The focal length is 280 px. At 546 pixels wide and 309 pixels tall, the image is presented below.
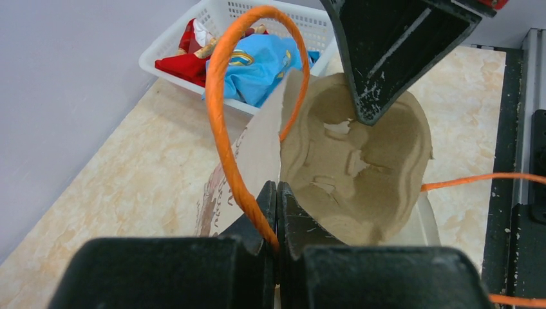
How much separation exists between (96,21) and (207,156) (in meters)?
0.329

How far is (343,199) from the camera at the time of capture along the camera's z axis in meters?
0.214

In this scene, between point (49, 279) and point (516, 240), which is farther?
point (49, 279)

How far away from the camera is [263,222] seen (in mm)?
88

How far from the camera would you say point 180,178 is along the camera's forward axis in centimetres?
51.2

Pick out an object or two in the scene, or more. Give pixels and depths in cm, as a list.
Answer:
- pale paper bag (254, 154): 16.8 cm

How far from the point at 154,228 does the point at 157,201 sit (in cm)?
5.1

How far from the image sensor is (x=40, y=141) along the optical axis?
0.492 meters

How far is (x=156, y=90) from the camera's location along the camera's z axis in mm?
654

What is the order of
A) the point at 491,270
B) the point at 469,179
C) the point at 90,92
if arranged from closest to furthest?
the point at 491,270, the point at 469,179, the point at 90,92

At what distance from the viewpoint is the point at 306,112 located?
6.93 inches

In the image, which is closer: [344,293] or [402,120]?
[344,293]

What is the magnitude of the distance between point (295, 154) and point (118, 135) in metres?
0.559

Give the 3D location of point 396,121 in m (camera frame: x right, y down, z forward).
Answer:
(0.082, -0.023, 0.192)

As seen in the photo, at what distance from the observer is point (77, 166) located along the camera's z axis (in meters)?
0.564

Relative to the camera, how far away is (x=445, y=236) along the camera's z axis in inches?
15.27

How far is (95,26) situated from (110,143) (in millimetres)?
230

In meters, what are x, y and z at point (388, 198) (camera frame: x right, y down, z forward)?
(0.079, 0.031, 0.197)
